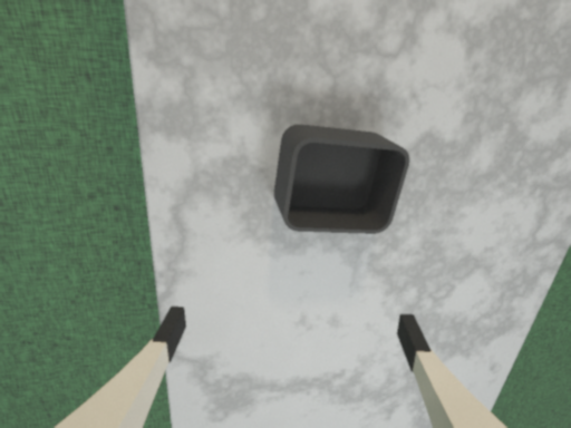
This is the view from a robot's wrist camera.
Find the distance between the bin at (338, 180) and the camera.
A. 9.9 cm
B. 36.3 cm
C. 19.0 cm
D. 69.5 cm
B
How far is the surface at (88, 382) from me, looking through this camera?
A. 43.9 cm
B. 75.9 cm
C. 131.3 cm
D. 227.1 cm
C
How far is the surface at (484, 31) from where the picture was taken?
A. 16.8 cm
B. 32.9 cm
B
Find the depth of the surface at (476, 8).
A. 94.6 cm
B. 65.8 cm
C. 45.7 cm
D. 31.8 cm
D
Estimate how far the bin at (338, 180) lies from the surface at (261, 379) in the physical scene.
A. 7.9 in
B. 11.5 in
B
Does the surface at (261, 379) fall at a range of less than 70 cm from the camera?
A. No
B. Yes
B
